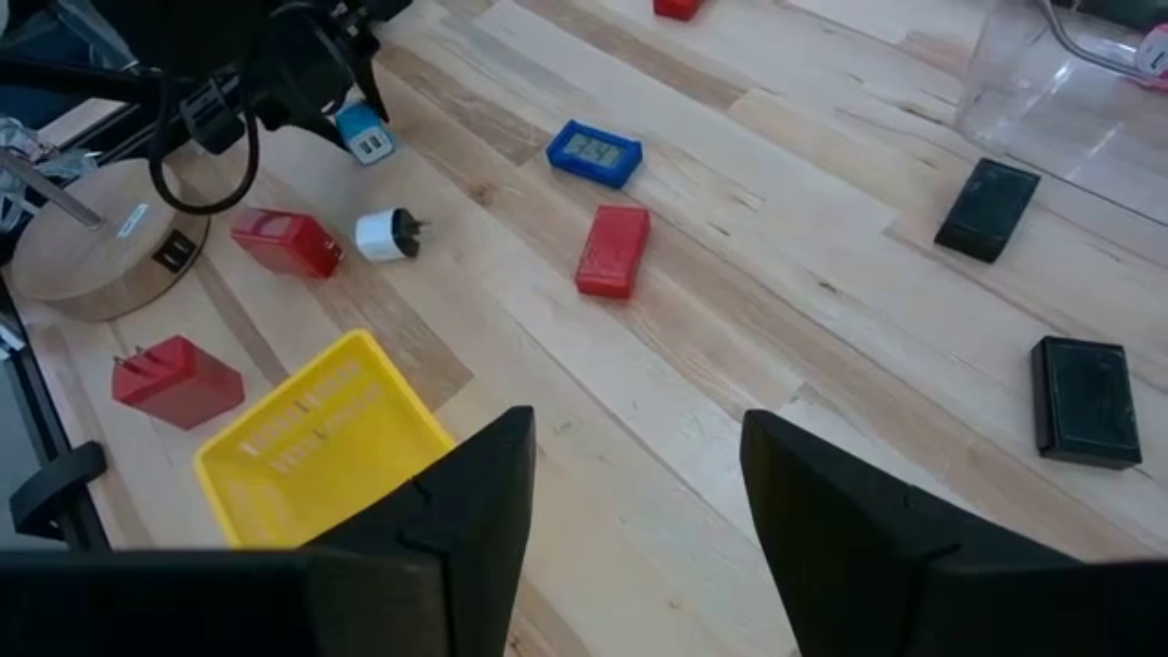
(1) Do you know how wide the white plug near 384,234 is? No need to be exact.
Solution: About 43 millimetres
(2) I want to know how far the red block near 287,241 is from the camera. No need to be exact.
Solution: About 402 millimetres
(3) Between the red block near 287,241 and the white plug near 384,234, what's the distance? No need to be exact.
Solution: About 65 millimetres
(4) What's the depth to the white plug near 384,234? No need to be exact.
Solution: About 409 millimetres
